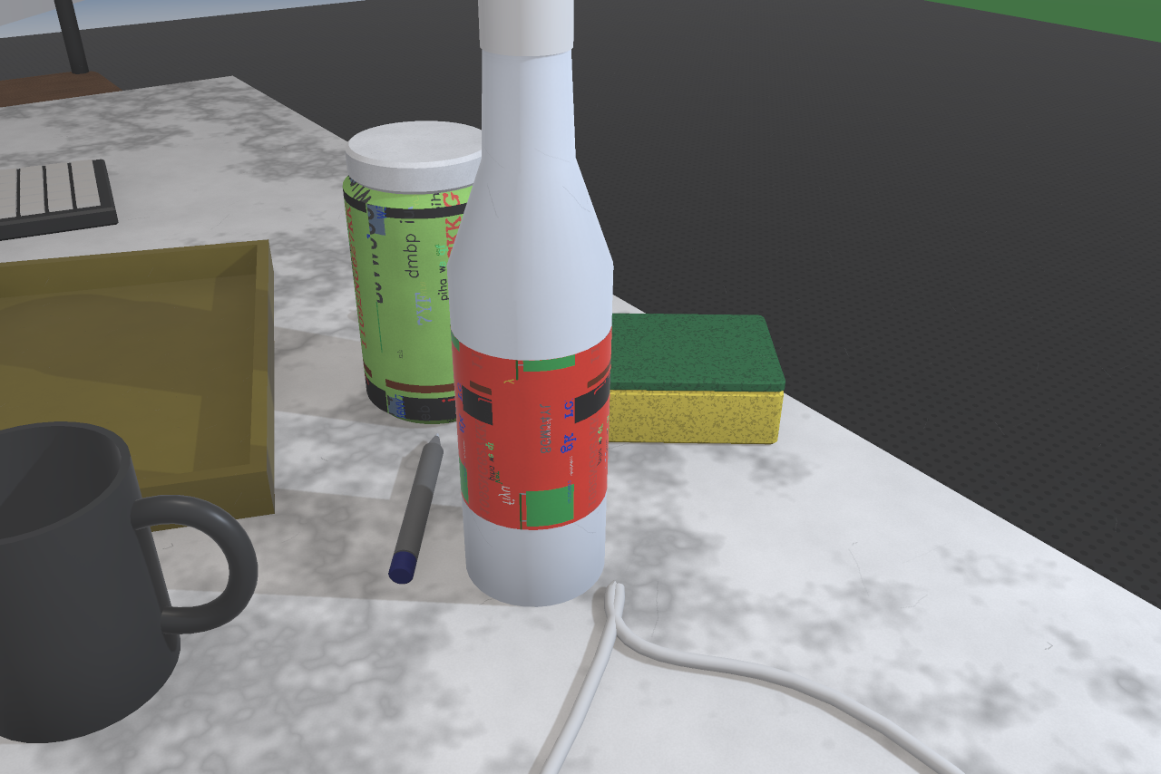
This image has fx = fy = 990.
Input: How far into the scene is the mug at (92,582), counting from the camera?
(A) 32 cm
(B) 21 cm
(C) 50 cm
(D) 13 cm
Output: A
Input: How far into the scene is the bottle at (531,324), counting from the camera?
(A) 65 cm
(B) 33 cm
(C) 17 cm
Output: B
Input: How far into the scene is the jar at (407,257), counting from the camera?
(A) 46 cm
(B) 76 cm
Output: A
